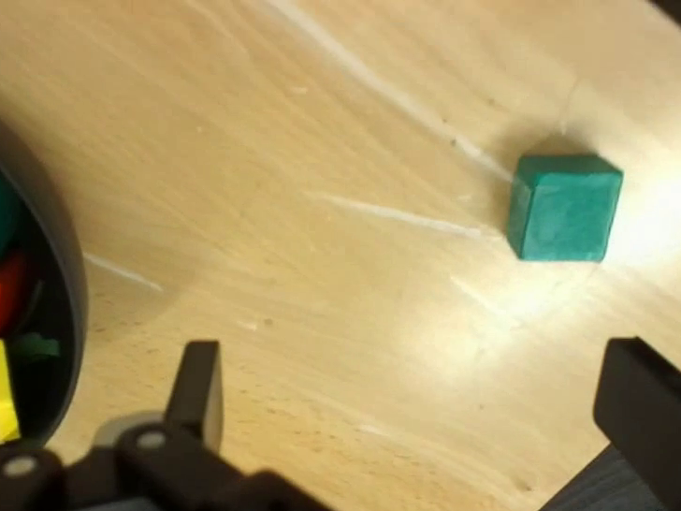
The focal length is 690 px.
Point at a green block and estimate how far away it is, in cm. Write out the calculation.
Location: (564, 185)
Edge pixels: (565, 155), (565, 260)
Apparent span = 260 − 155 = 105 px
Physical span ≈ 3.9 cm
Distance = focal length × physical span / apparent span = 690 × 3.9 / 105 = 25.6 cm
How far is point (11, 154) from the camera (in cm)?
22.7
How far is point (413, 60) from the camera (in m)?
0.247
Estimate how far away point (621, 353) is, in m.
0.150
